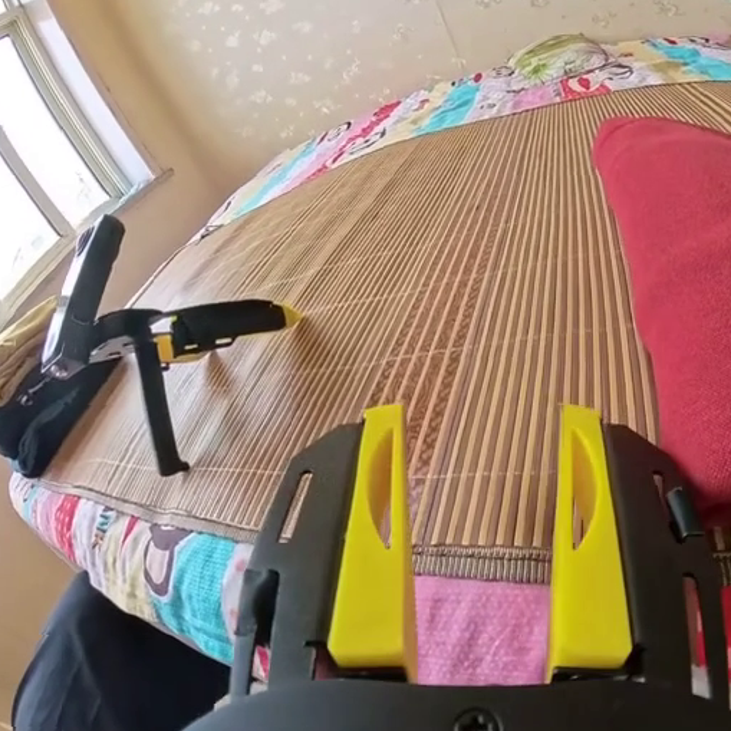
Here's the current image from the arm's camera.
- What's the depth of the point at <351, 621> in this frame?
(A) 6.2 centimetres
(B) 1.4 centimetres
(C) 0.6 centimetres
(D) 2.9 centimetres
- (A)
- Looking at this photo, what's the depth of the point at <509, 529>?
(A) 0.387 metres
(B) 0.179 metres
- (B)
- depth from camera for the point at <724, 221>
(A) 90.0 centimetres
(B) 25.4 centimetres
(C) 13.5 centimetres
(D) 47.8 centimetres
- (C)
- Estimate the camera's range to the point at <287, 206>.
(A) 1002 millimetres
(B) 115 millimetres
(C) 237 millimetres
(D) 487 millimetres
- (A)
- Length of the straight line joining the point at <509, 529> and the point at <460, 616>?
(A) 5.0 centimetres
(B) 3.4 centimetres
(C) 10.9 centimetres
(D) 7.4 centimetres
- (A)
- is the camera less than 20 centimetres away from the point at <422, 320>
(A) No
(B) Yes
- (A)
